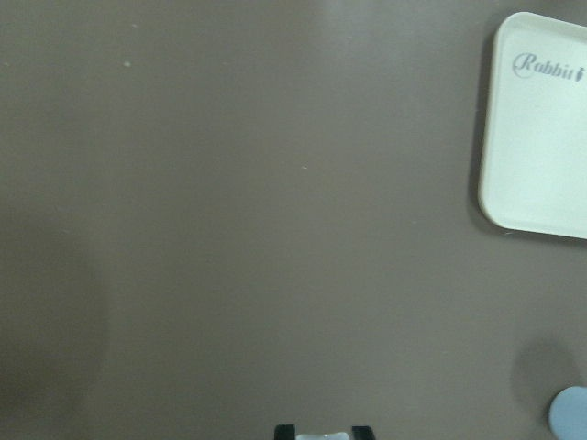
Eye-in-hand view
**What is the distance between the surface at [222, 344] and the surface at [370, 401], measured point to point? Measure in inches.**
Estimated: 5.8 inches.

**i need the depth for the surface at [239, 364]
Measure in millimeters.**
Roughly 367 millimeters from the viewpoint.

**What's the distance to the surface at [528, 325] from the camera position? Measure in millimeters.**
Estimated at 428 millimeters.

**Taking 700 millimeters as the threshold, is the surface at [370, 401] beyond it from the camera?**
No

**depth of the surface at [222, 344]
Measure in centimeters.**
The depth is 36.5 centimeters.

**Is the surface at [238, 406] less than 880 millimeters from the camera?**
Yes

